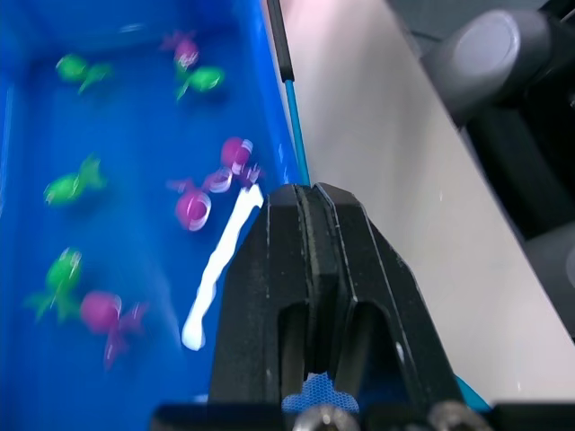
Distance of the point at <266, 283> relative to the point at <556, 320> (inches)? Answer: They're about 8.7 in apart.
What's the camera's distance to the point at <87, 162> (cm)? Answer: Around 22.1 cm.
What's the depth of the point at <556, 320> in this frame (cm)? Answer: Close to 20.3 cm.
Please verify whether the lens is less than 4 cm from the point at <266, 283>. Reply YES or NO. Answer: NO
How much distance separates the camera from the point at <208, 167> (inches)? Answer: It's 8.6 in away.
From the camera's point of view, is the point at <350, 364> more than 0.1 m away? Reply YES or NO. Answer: NO
